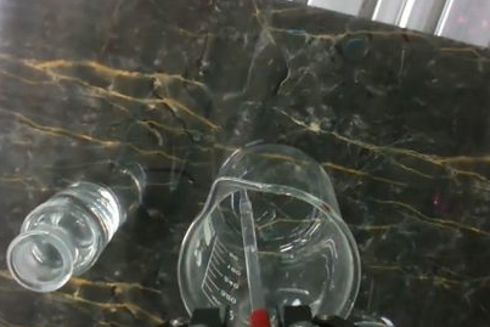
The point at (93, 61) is 0 millimetres above the table.
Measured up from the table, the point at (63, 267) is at 72 millimetres.
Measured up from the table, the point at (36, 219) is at 59 millimetres.
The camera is 337 millimetres above the table.
